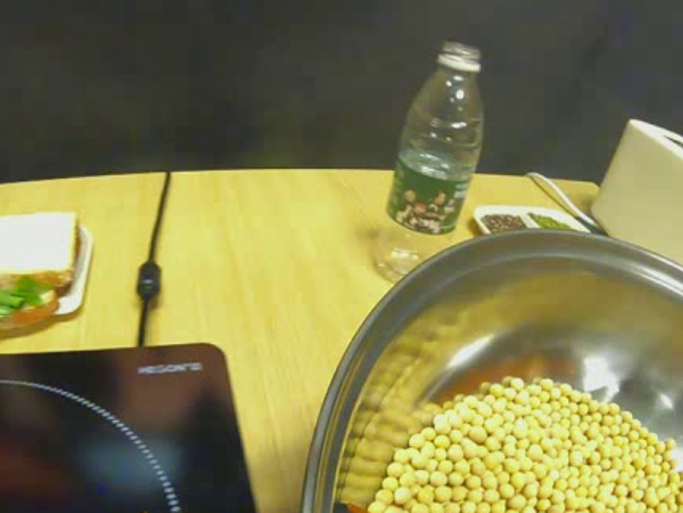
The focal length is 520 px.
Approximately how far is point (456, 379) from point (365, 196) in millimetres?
375

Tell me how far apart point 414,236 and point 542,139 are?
373mm

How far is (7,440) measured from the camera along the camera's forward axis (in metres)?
0.195

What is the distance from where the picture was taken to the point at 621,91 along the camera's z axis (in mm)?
628

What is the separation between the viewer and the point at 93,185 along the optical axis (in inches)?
20.13

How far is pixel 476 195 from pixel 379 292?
0.272m

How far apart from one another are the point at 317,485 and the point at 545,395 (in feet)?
0.533

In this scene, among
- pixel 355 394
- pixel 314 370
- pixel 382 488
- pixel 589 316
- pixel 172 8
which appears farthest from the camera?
pixel 172 8

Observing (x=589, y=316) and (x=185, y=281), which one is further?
(x=185, y=281)

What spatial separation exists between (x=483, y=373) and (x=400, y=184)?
21.5 cm

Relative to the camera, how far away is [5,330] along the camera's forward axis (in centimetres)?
30.4

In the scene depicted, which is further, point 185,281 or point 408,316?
point 185,281

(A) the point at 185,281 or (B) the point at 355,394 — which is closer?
(B) the point at 355,394

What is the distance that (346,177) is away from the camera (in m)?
0.610

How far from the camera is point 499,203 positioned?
0.609 m

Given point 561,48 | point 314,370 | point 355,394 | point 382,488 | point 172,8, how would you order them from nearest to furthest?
1. point 355,394
2. point 382,488
3. point 314,370
4. point 172,8
5. point 561,48

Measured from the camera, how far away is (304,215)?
0.514 m

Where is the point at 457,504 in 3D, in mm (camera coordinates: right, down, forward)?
(52, 111, 182)

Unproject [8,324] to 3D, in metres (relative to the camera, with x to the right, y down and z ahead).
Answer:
(-0.228, 0.051, 0.294)

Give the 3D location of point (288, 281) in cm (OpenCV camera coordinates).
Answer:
(-4.2, 2.3, 41.1)

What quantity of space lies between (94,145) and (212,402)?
0.390 m

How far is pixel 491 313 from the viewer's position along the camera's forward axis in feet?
0.734

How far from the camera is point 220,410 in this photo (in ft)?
0.799
